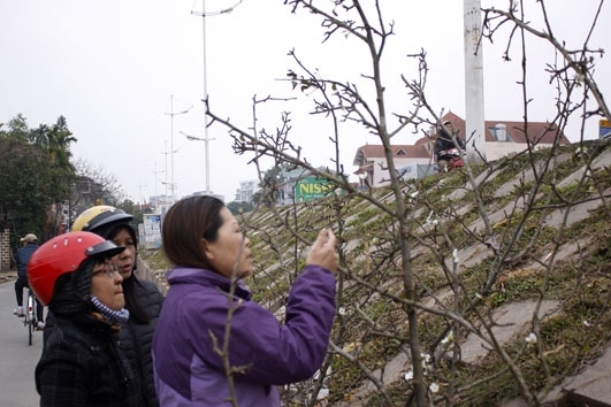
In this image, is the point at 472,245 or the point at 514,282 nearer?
the point at 514,282

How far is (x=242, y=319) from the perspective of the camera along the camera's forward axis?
5.89 ft

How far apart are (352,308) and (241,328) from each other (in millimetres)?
1004

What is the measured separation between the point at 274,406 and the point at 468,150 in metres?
7.95

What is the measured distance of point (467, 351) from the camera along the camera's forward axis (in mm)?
3728

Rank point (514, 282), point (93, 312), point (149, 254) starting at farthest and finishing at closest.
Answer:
point (149, 254), point (514, 282), point (93, 312)

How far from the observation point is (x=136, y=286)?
3377 mm

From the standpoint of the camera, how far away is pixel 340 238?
288cm

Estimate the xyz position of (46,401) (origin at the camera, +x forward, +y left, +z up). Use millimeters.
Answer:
(2439, 929, -712)

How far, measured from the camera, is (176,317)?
6.26 ft

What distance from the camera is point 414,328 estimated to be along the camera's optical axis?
2.05 meters

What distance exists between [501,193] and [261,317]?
4.58 m

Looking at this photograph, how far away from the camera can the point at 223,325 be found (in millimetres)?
1816

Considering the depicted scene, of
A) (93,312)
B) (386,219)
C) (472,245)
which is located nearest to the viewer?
(93,312)

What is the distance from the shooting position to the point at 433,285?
4548 mm

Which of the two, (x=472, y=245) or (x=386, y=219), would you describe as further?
(x=386, y=219)

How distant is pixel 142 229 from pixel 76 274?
3216cm

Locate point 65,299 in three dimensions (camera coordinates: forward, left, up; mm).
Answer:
(2653, 939, -375)

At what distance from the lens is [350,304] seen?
2.79 metres

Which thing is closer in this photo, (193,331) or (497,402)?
(193,331)

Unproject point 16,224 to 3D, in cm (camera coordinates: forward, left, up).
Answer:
(3741, 1590, -117)

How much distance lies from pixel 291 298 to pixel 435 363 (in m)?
0.80

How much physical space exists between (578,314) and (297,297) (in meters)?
2.00
